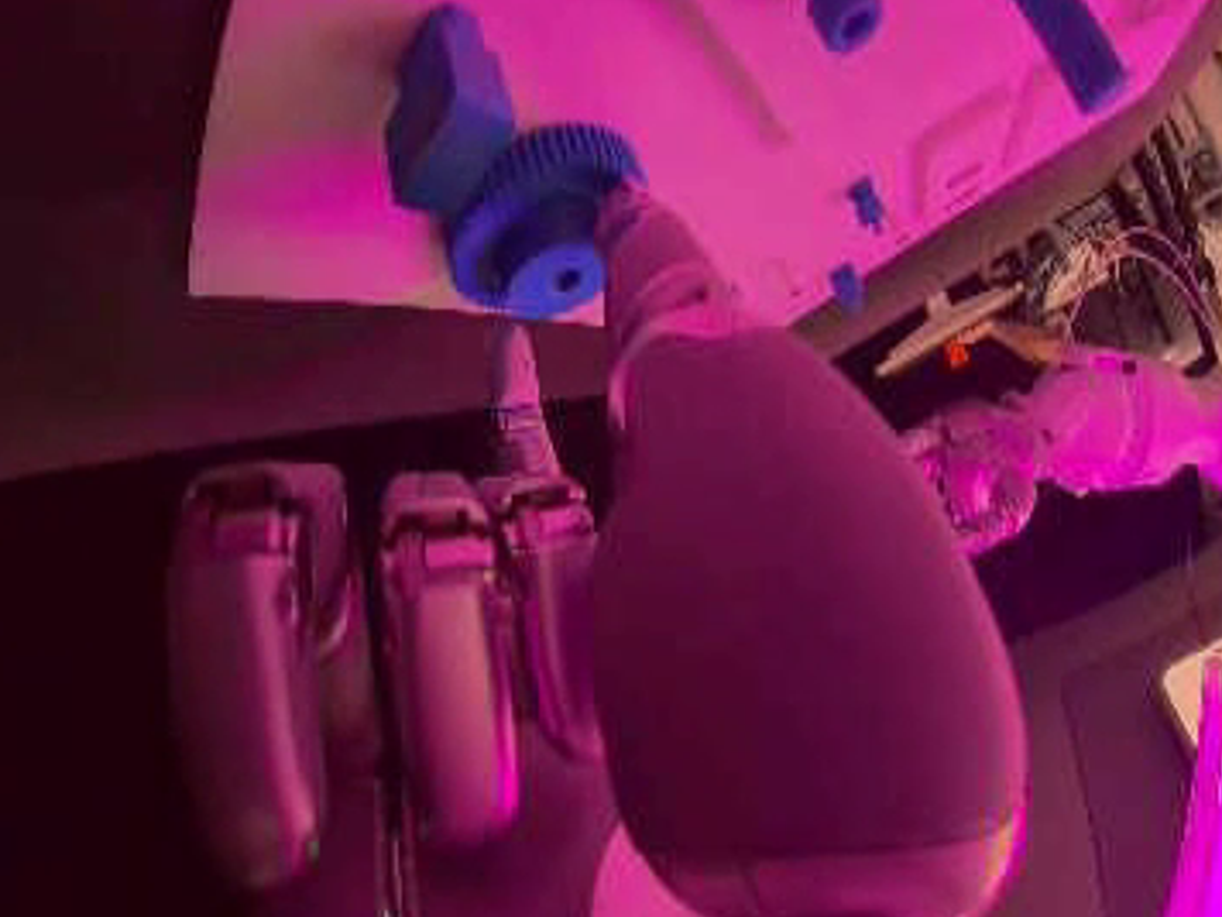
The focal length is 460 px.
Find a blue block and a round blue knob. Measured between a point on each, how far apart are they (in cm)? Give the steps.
Blue block: at (451, 118), depth ~ 5.8 cm
Round blue knob: at (846, 8), depth ~ 6.2 cm
Difference across the image ~ 6.6 cm
Depth difference = 6.2 - 5.8 = 0.4 cm
Distance = sqrt(difference across the image**2 + depth difference**2) = sqrt(6.6**2 + 0.4**2) = 6.6 cm
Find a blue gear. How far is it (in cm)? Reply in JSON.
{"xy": [526, 242], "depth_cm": 10.7}
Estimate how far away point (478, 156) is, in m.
0.07
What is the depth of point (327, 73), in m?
0.06
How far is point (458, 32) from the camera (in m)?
0.06
